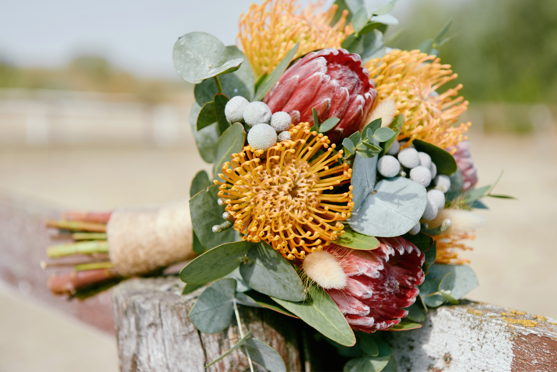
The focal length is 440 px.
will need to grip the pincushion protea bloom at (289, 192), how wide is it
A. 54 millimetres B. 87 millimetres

B

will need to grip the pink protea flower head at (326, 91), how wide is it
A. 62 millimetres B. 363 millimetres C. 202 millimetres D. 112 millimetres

A

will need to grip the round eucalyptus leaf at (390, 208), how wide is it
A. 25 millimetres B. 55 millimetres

B

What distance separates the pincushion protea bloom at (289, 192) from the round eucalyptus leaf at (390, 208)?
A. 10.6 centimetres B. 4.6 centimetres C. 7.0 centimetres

C

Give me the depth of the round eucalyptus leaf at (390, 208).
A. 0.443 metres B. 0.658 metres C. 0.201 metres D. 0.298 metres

D

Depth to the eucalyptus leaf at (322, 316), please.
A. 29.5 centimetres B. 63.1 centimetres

A

